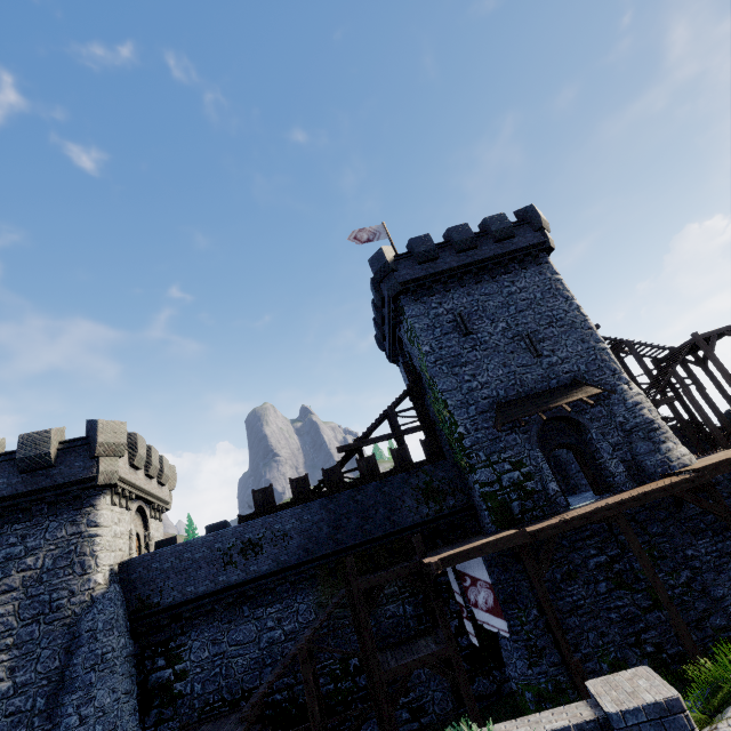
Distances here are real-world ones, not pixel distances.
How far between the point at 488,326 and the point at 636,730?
1814 centimetres

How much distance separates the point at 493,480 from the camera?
58.2 feet

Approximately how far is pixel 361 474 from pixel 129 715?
13469 millimetres

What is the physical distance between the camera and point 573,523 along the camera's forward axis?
14.2 meters

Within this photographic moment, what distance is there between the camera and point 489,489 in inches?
693

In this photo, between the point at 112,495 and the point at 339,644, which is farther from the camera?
the point at 112,495

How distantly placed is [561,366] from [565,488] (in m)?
10.1

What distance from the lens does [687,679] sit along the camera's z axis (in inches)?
503

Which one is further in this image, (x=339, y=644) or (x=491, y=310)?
(x=491, y=310)

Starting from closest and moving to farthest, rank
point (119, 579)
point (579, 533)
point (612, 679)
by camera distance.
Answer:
point (612, 679) < point (579, 533) < point (119, 579)

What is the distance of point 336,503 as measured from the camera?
1920 centimetres

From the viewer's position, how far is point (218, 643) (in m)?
16.9

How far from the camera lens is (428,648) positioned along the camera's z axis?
1488 cm

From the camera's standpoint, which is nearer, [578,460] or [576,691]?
[576,691]

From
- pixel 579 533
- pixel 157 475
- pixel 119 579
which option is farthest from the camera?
pixel 157 475

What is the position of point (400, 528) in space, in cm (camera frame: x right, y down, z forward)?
(178, 833, 1870)

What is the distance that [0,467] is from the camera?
17.0 metres

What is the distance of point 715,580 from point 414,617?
497 inches

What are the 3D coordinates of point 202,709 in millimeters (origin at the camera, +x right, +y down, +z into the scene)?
(-7094, 15009, 15930)

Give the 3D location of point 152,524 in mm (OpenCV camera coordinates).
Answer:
(-13787, 10313, 23656)

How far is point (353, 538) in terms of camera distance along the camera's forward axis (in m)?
18.5

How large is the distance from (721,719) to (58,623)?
71.9ft

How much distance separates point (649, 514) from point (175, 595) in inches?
872
